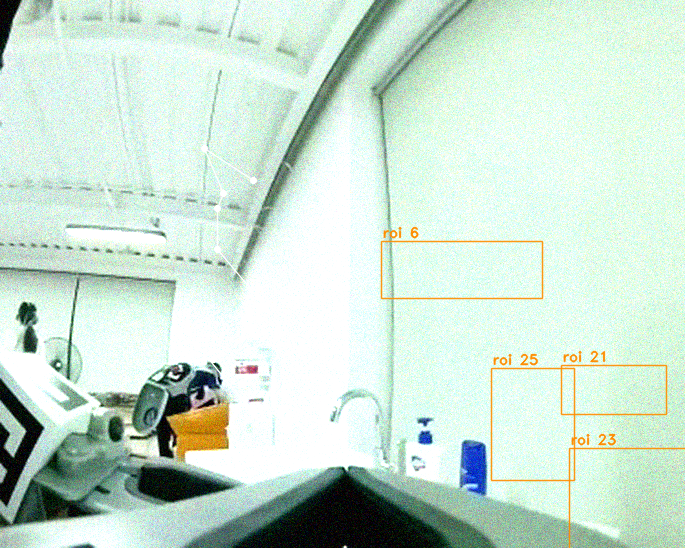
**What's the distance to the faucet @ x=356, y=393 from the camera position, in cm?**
59.0 cm

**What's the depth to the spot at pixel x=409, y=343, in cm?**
89.6 cm

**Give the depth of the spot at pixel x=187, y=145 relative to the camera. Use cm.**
212.2 cm

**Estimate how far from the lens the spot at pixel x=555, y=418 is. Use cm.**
43.3 cm

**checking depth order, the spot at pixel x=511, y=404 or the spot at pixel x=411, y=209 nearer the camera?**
the spot at pixel x=511, y=404

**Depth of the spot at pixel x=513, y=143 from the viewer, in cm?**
67.3 cm

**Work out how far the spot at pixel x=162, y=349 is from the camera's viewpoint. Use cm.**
367.4 cm

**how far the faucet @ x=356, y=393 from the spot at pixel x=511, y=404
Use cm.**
37.3 cm

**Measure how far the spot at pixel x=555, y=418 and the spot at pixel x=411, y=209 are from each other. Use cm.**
81.8 cm

